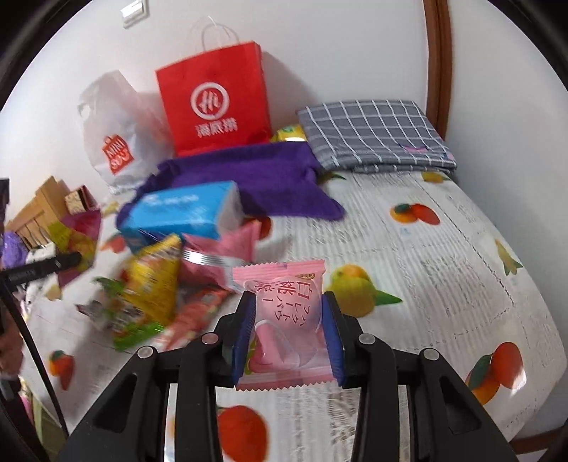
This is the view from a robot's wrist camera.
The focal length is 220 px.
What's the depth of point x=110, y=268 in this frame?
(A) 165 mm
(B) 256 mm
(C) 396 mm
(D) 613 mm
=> (B) 256 mm
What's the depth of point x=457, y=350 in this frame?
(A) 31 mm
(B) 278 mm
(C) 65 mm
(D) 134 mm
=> (D) 134 mm
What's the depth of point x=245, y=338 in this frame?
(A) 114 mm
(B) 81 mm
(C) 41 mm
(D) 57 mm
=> (B) 81 mm
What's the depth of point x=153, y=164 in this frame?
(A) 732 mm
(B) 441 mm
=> (B) 441 mm
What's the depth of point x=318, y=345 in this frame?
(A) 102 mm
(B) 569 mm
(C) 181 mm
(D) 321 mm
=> (A) 102 mm
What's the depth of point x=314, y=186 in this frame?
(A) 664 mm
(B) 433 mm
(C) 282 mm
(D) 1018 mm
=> (C) 282 mm
